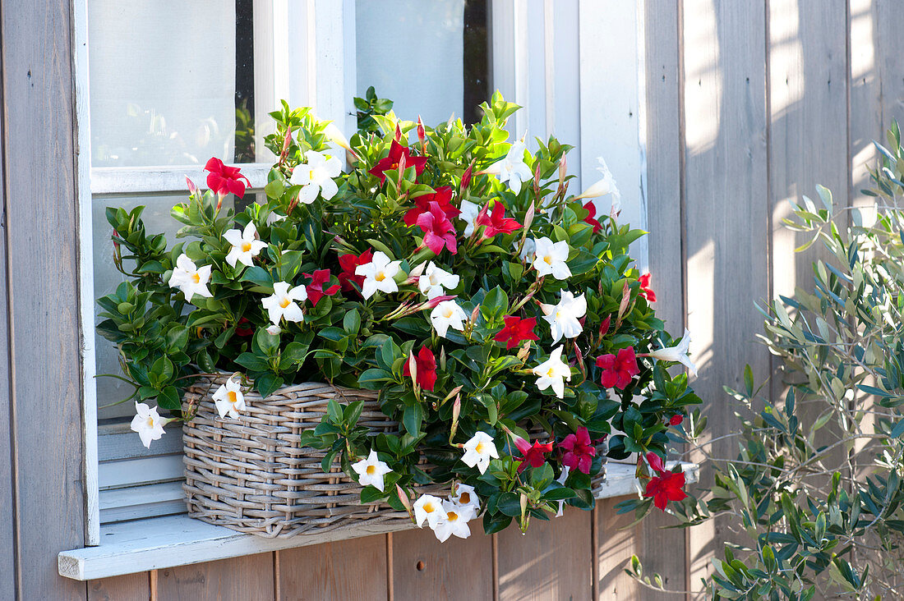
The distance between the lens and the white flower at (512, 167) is 5.5 ft.
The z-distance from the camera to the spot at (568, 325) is 5.2 ft.
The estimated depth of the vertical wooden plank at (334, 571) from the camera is 5.7 ft.
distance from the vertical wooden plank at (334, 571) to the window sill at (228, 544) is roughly 0.6 ft
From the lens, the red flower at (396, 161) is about 5.2 ft away.
